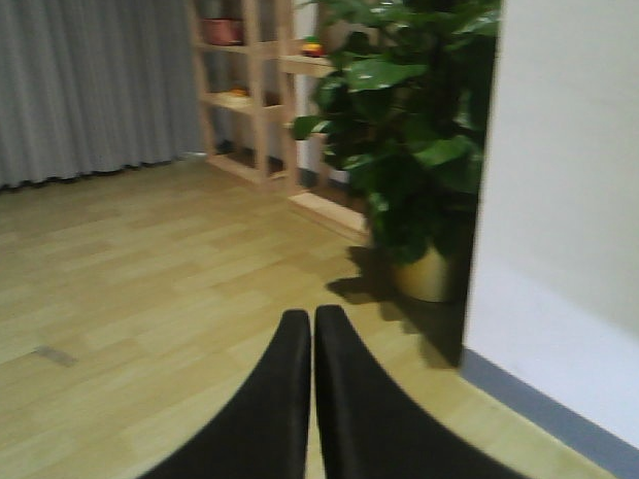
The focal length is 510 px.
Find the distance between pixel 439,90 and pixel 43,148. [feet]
7 ft
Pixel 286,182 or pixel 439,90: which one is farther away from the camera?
Pixel 286,182
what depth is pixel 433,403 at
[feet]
5 ft
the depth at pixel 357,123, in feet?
6 ft
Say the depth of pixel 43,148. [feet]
9 ft
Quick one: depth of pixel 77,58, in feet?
9 ft
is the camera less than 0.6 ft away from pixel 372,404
Yep
